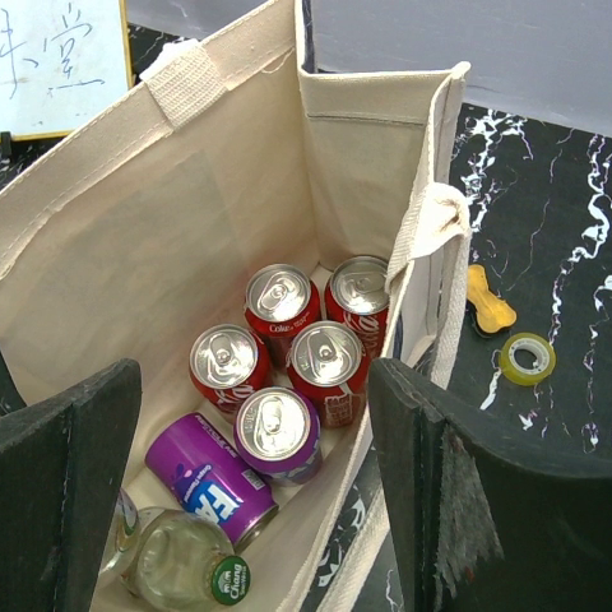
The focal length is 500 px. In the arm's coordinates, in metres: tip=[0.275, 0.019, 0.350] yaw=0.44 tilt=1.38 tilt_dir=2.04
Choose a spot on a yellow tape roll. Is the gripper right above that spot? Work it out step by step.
Yellow tape roll: at (525, 357)
Where the gripper would land: (317, 510)
Error right in the image ≈ 0.206 m
Error up in the image ≈ 0.130 m
Image right, in the arm's axes = (cos(yaw), sin(yaw)) = (cos(0.44), sin(0.44)) = (0.905, 0.426)
Image up, in the arm's axes = (-sin(yaw), cos(yaw)) = (-0.426, 0.905)
Move = error right × image right + error up × image up = 0.206 × (0.905, 0.426) + 0.130 × (-0.426, 0.905) = (0.131, 0.205) m
Target = tip + move = (0.275, 0.019) + (0.131, 0.205) = (0.406, 0.224) m
Length of the move = √(0.131² + 0.205²) = 0.243 m
Lined up (within 0.02 m)? 0.243 ≥ 0.02, so no
